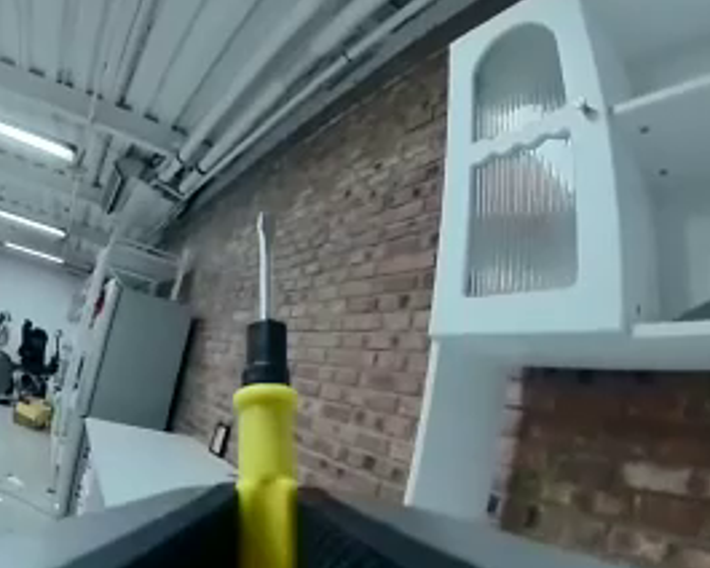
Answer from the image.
further back: the spot at x=148, y=186 or the handle at pixel x=263, y=537 = The spot at x=148, y=186.
depth reading for the spot at x=497, y=395 = 2.6 feet.
the spot at x=261, y=33 depth estimate = 6.4 feet.
more remote of the spot at x=320, y=49 and the spot at x=290, y=116 = The spot at x=290, y=116.
foreground pick, the spot at x=451, y=376 vs the spot at x=317, y=338 = The spot at x=451, y=376.
3D dist the spot at x=317, y=338 to the handle at pixel x=263, y=537 = 4.5 feet.
the spot at x=320, y=49 to the spot at x=497, y=395 straight line = 5.1 feet.
the spot at x=261, y=33 → the spot at x=451, y=376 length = 6.8 feet.
